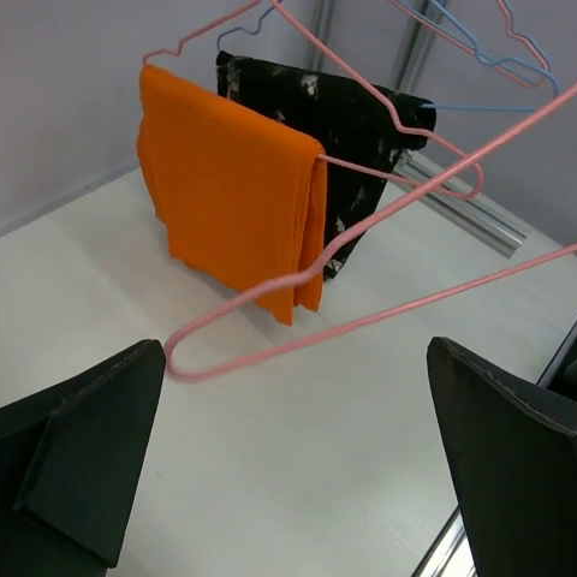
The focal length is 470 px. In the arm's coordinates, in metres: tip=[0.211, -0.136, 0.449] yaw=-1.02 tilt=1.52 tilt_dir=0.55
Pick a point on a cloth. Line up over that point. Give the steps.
Cloth: pixel (233, 179)
Where the gripper would land: (239, 553)
Error right in the image ~ -0.039 m
Error up in the image ~ 0.320 m
Image right, in the arm's axes = (cos(yaw), sin(yaw)) = (cos(-1.02), sin(-1.02)) = (0.523, -0.852)
Image up, in the arm's axes = (-sin(yaw), cos(yaw)) = (0.852, 0.523)
Move = error right * image right + error up * image up = -0.039 * (0.523, -0.852) + 0.320 * (0.852, 0.523) = (0.252, 0.201) m
New position = tip + move = (0.211, -0.136) + (0.252, 0.201) = (0.463, 0.065) m
Distance to move = sqrt(0.252**2 + 0.201**2) = 0.322 m
Lined up before the move (within 0.02 m)? 0.322 >= 0.02, so no
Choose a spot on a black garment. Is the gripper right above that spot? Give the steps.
Black garment: pixel (327, 107)
Where the gripper would land: (239, 553)
Error right in the image ~ 0.057 m
Error up in the image ~ 0.411 m
Image right, in the arm's axes = (cos(yaw), sin(yaw)) = (cos(-1.02), sin(-1.02)) = (0.523, -0.852)
Image up, in the arm's axes = (-sin(yaw), cos(yaw)) = (0.852, 0.523)
Move = error right * image right + error up * image up = 0.057 * (0.523, -0.852) + 0.411 * (0.852, 0.523) = (0.380, 0.166) m
New position = tip + move = (0.211, -0.136) + (0.380, 0.166) = (0.591, 0.030) m
Distance to move = sqrt(0.380**2 + 0.166**2) = 0.415 m
Lined up (within 0.02 m)? 0.415 >= 0.02, so no
